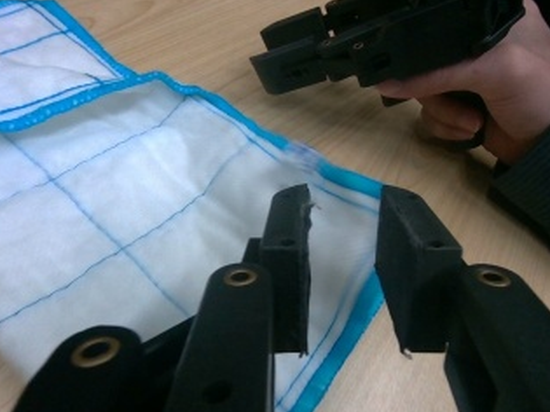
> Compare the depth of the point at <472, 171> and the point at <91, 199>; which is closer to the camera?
point at <91, 199>
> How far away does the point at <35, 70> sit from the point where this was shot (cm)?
19.0
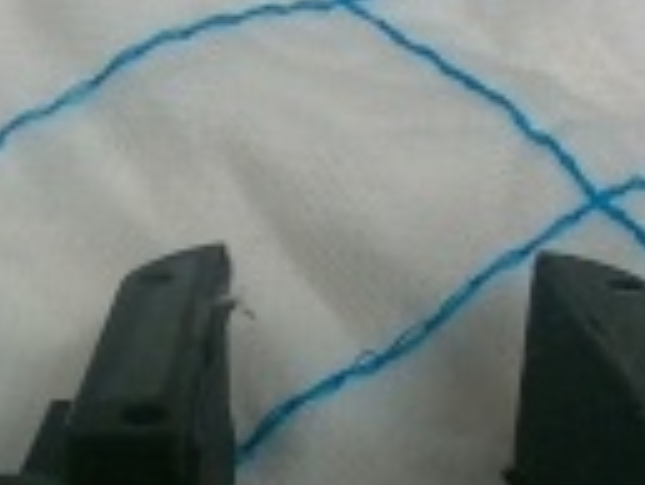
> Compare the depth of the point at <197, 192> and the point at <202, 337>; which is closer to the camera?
point at <202, 337>
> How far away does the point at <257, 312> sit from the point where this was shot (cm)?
12.0
